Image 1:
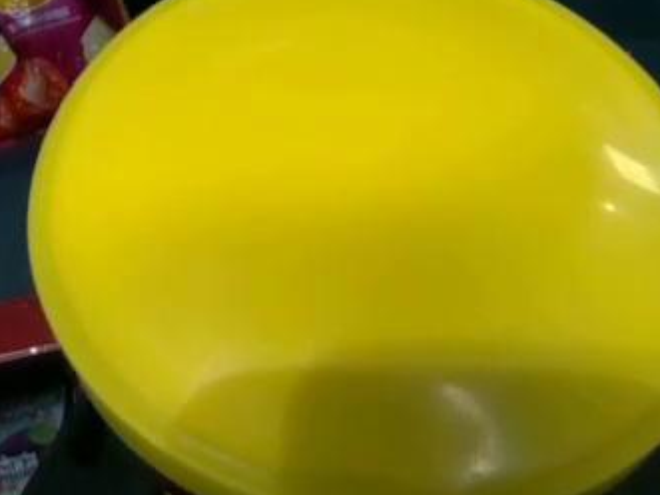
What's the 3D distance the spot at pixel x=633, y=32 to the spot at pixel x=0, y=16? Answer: 20.1 in
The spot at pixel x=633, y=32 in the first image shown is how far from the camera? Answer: 22.9 in
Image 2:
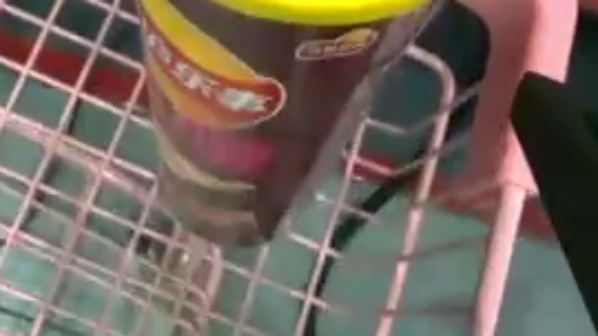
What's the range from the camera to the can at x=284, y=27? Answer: 4.7 in
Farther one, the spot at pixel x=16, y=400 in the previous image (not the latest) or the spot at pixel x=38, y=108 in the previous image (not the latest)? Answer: the spot at pixel x=16, y=400 in the previous image (not the latest)
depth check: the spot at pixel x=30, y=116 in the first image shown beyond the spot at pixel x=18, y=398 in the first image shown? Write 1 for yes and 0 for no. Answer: 0
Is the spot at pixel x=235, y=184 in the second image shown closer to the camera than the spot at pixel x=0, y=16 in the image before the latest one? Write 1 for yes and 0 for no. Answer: 1
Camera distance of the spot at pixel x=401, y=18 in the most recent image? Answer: 5.0 in
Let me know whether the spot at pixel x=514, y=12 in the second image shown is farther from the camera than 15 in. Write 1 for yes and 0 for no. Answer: 0
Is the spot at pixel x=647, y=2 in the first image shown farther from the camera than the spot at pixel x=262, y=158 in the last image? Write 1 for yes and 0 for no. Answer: 1
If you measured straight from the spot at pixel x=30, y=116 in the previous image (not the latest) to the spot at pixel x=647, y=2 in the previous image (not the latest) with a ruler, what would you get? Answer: 21.4 in
